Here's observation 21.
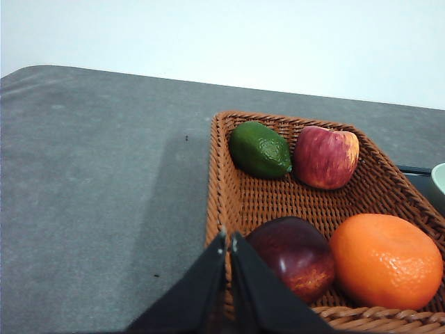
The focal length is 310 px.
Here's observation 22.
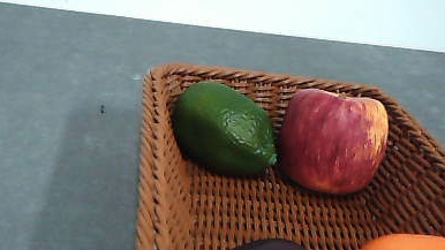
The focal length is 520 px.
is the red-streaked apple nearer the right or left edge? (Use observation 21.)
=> Right
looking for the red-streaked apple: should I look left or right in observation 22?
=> Right
